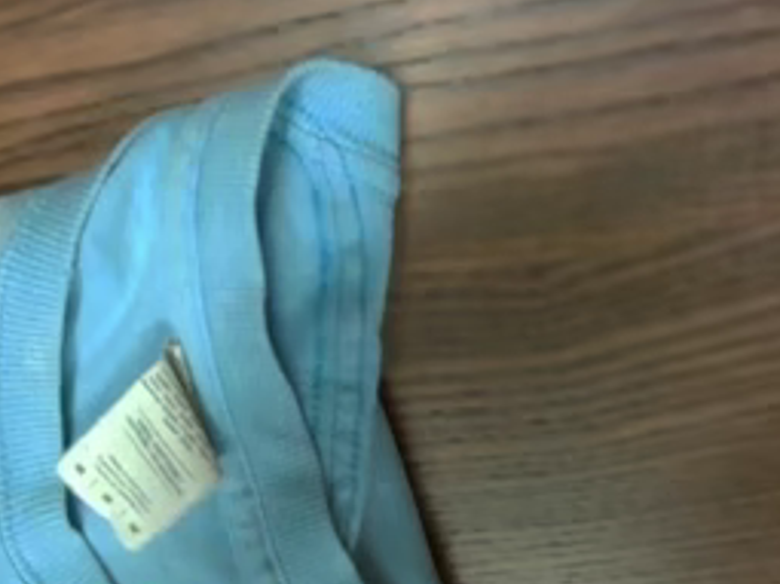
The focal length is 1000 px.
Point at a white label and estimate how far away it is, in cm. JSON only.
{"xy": [139, 466], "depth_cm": 22.5}
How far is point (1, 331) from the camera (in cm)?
22.6
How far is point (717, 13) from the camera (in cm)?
19.1
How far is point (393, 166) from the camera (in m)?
0.209
